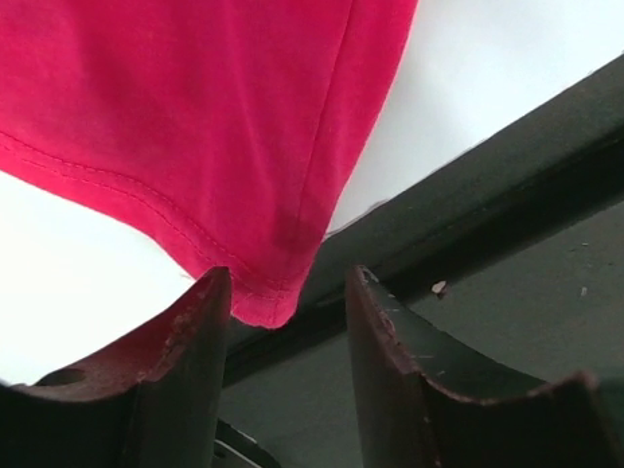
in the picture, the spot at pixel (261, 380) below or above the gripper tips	below
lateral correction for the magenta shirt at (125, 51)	left
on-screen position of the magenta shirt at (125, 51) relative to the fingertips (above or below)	above
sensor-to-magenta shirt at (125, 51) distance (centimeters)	14.3
